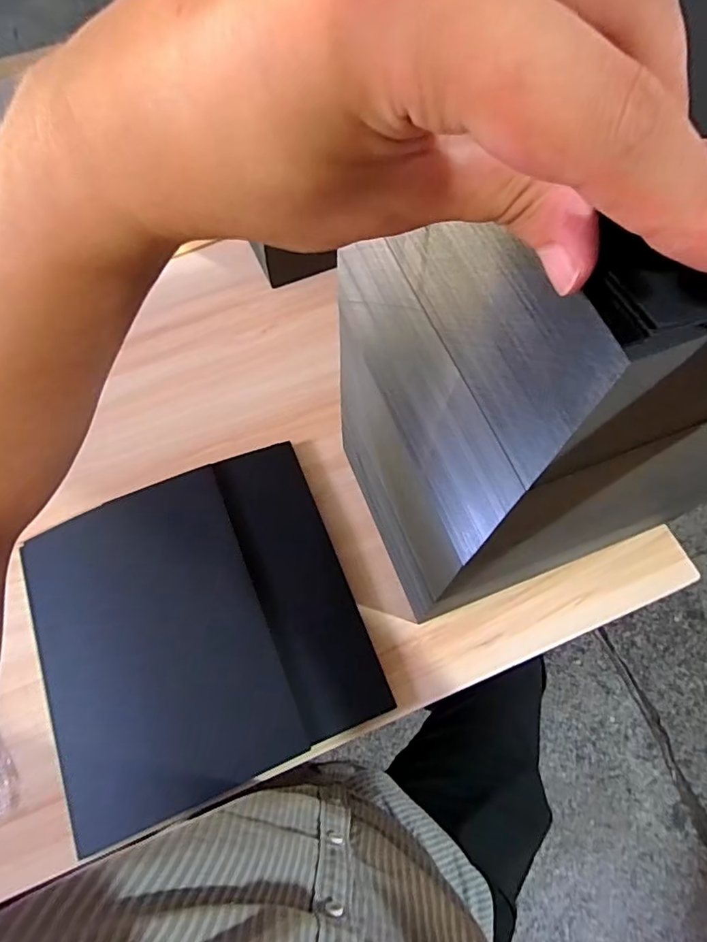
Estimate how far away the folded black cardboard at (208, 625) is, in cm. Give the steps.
Opposite edges: (47, 704), (348, 583)
Physical size ~ 31.2 cm
Size in pixels = sqrt((348 - 47)**2 + (704 - 583)**2) = 324 px
Focal length ~ 530 px
Depth = focal length * physical size / size in pixels = 530 * 31.2 / 324 = 51.0 cm
